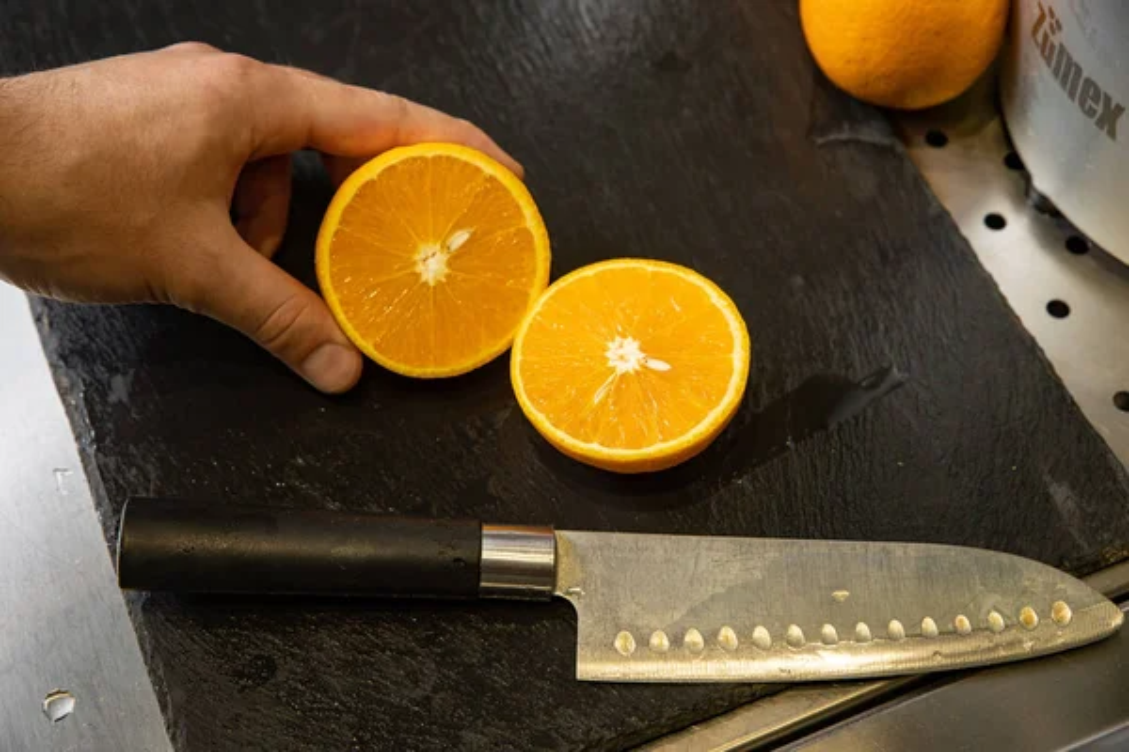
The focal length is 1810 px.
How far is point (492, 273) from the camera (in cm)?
60.3
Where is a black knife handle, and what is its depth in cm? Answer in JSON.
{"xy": [294, 551], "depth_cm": 55.7}
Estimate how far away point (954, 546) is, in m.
0.578
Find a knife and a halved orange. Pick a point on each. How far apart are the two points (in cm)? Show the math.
Knife: pixel (644, 589), depth ≈ 56.5 cm
Halved orange: pixel (631, 363), depth ≈ 58.3 cm
Gap across the image ≈ 7.1 cm
Depth gap = 58.3 - 56.5 = 1.8 cm
Total distance = √(gap across the image² + depth gap²) = √(7.1² + 1.8²) = 7.3 cm
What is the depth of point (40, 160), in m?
0.559
